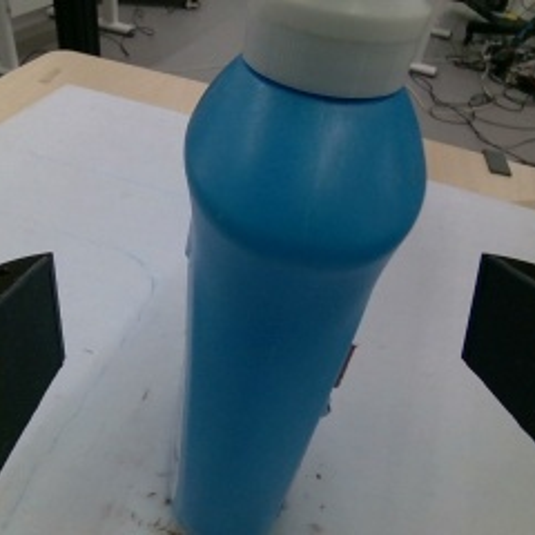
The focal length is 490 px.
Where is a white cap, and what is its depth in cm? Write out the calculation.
Pixel: (333, 47)
Endpoints: (244, 49), (415, 49)
Size in the image = 415 − 244 = 171 px
Real size ≈ 3.1 cm
Depth = focal length × real size / size in the image = 490 × 3.1 / 171 = 8.9 cm
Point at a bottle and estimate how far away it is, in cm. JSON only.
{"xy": [304, 150], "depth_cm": 8.5}
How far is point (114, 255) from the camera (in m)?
0.305
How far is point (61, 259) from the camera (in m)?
0.296
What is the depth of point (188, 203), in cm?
35.2
